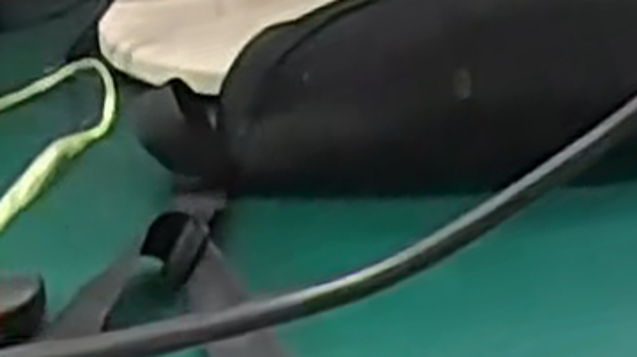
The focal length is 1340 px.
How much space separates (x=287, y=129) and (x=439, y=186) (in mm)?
73

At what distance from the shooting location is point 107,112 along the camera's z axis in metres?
0.69

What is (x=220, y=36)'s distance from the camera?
732 mm

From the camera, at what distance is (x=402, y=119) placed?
602 millimetres

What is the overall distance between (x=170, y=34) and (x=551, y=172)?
0.43 metres

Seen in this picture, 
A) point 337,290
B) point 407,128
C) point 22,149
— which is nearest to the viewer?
point 337,290

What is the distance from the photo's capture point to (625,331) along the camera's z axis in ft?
1.70

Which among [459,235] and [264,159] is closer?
[459,235]

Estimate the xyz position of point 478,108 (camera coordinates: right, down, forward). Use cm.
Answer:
(6.9, -3.0, 60.1)

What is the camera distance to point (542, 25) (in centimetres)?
60.2

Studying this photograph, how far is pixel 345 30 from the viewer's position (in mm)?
609

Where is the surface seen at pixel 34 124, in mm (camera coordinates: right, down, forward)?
(-149, -29, 699)

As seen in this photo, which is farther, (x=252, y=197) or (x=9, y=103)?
(x=9, y=103)

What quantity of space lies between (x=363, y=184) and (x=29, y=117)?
7.98 inches

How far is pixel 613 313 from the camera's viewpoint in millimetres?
532

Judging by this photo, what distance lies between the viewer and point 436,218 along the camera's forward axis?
61.9 centimetres

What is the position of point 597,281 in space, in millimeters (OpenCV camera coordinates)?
(111, 42, 549)

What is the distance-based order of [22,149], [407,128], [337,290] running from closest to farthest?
[337,290] < [407,128] < [22,149]

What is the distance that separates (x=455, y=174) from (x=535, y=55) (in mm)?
62

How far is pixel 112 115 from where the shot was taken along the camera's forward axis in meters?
0.68

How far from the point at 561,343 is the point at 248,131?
0.613 ft

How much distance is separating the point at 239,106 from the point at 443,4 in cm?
10.6
